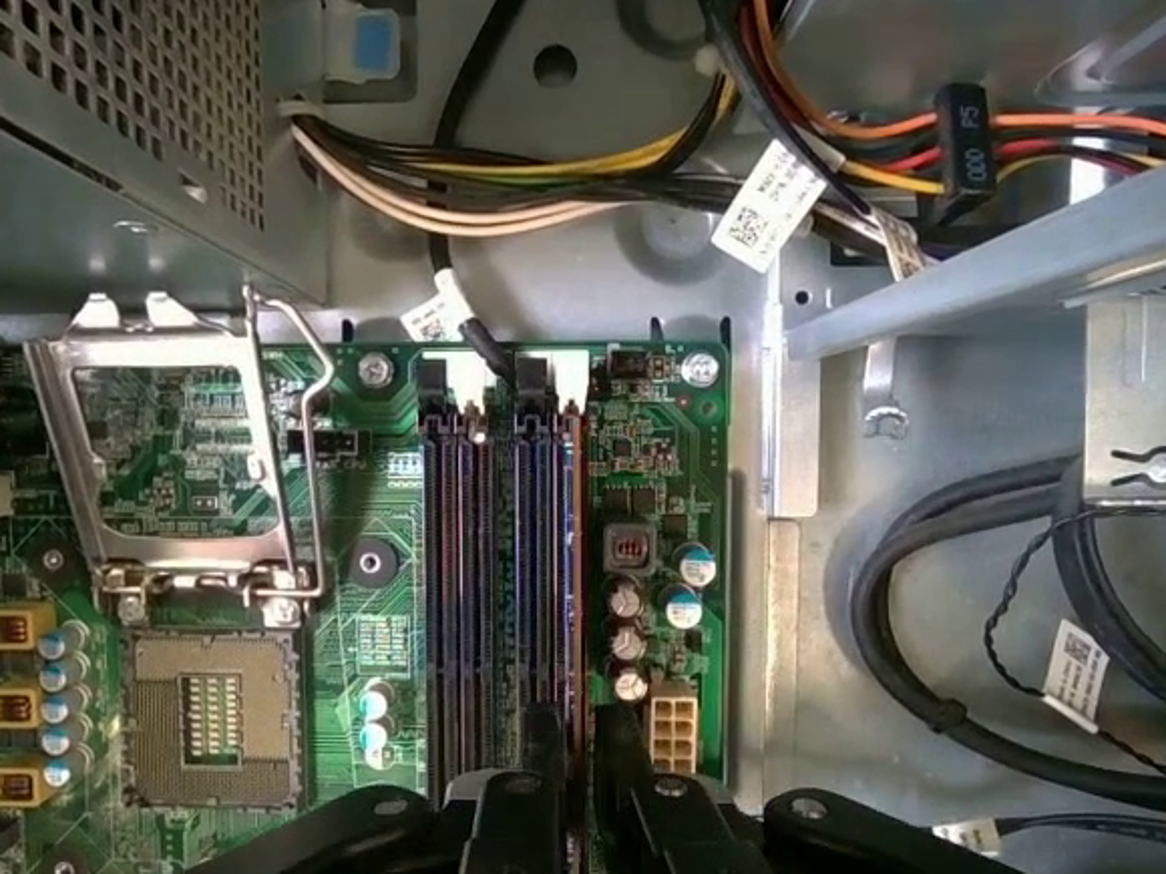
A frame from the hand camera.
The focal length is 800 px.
**Question:** Hey, quick question: would the bare processor socket be narrow enough for the gripper if the fingers open to 1 inch?
Options: No | Yes
**Answer:** No

**Question:** Measured against the bare processor socket, does the small white connector sit left or right in the frame?
Options: right | left
**Answer:** right

